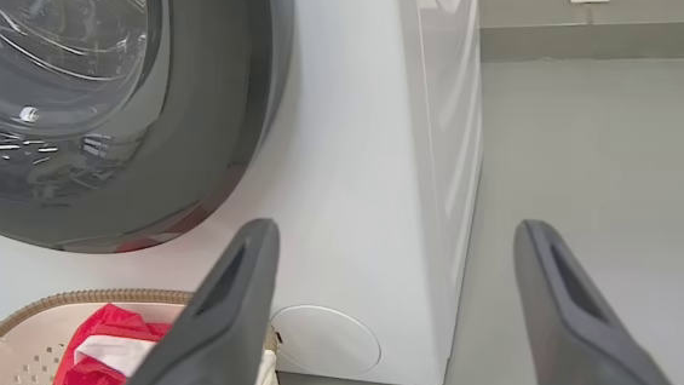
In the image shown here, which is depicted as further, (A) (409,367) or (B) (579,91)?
(B) (579,91)

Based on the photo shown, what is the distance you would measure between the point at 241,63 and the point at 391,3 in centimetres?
9.9

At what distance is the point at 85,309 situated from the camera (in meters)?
0.610

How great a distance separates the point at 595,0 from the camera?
1.193 m

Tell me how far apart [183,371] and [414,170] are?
0.360 meters

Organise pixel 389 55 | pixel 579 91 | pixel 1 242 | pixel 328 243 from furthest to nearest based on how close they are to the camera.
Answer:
1. pixel 579 91
2. pixel 1 242
3. pixel 328 243
4. pixel 389 55

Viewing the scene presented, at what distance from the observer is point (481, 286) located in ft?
2.363

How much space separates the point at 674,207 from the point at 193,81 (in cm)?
67.2

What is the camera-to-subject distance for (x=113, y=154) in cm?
47.0

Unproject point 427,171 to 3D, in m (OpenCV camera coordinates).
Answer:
(0.067, -0.017, 0.468)

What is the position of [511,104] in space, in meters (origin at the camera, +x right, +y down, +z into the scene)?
(0.307, -0.162, 1.069)

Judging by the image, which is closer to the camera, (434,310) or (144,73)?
(144,73)

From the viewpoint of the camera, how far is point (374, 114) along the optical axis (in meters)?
0.405

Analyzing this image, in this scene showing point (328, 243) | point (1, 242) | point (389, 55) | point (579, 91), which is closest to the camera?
point (389, 55)

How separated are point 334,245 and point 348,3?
0.673 feet

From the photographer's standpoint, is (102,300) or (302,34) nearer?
(302,34)

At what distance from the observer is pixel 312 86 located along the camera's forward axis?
0.405m

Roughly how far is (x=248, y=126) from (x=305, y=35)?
0.228 ft

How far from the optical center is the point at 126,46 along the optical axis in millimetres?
463

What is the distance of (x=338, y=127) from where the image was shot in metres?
0.420

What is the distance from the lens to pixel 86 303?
1.988 feet

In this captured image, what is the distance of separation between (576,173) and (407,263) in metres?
0.500

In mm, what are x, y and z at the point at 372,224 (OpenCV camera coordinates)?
(23, 25, 467)
